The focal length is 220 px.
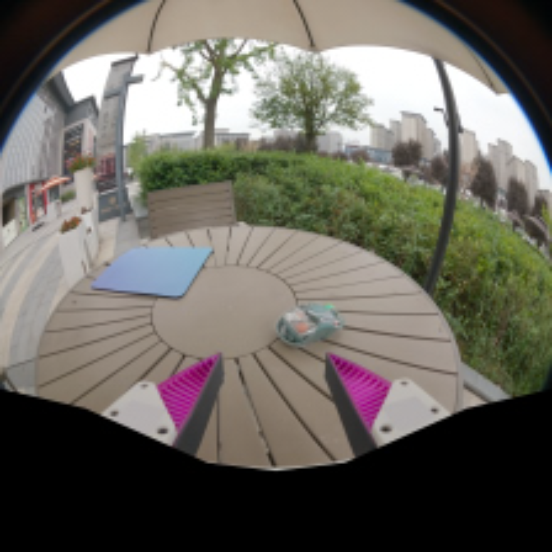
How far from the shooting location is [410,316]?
12.44 inches

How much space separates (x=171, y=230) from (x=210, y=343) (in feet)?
3.049

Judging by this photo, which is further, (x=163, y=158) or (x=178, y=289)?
(x=163, y=158)

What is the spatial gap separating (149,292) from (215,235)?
0.311 meters

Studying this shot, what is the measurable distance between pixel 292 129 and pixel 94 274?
6685 millimetres

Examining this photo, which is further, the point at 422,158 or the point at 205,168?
the point at 422,158

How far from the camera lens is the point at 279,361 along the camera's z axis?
0.818 feet

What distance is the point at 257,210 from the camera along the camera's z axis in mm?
2576

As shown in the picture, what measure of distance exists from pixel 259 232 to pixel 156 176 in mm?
3099

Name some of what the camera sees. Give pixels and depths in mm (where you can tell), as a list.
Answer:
- desk (235, 309): 333 mm
- hedge (370, 198)
- blue mat (156, 269): 421 mm
- mouse (311, 324): 279 mm
- parasol (296, 25)

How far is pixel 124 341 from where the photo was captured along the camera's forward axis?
0.810 feet

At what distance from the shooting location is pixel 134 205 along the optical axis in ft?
10.601

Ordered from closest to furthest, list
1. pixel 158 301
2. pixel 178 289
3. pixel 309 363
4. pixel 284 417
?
pixel 284 417 → pixel 309 363 → pixel 158 301 → pixel 178 289

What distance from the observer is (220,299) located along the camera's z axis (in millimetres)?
352

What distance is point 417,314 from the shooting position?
31.9 cm

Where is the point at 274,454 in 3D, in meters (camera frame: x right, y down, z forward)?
(-0.001, 0.166, 0.146)

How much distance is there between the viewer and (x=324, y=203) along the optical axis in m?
2.096

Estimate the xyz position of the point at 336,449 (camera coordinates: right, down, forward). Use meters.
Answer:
(0.057, 0.165, 0.145)
